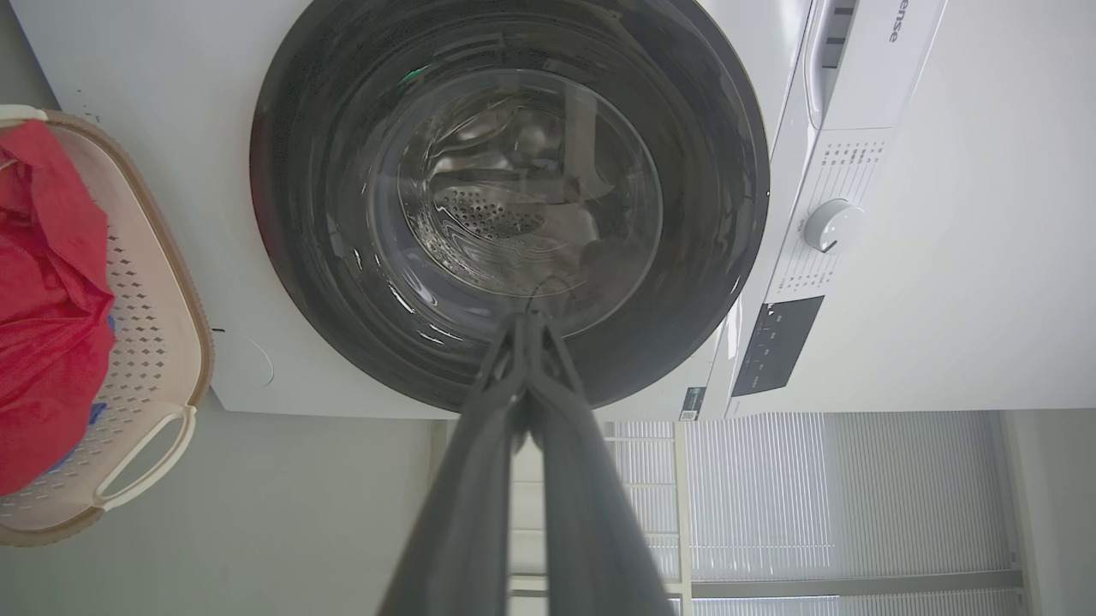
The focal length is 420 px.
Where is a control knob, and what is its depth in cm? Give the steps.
Position in the image: (833, 226)
Edge pixels: (818, 250), (846, 200)
Span in the image = sqrt((846 - 818)^2 + (250 - 200)^2) = 57 px
Real span ≈ 5.7 cm
Distance from the camera = focal length * real span / span in the image = 420 * 5.7 / 57 = 42.0 cm
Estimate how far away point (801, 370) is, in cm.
58.7
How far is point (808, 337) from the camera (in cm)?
55.2
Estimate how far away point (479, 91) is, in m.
0.393
